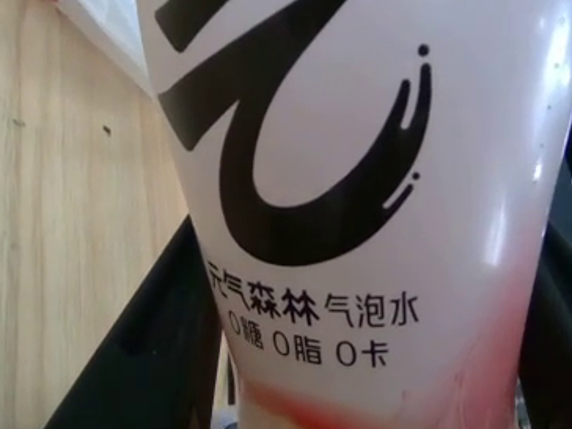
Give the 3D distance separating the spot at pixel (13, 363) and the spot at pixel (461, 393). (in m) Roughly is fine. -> 0.12 metres
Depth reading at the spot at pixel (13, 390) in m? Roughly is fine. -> 0.14 metres
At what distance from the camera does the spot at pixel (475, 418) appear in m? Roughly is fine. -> 0.08 metres
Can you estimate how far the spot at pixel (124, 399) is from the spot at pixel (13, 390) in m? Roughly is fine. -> 0.09 metres
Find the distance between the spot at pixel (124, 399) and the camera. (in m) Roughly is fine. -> 0.07 metres
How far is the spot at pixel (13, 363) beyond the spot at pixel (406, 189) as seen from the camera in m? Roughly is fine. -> 0.08 metres
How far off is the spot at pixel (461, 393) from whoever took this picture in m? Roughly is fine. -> 0.08 metres
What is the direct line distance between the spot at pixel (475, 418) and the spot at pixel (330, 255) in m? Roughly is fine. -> 0.04 metres
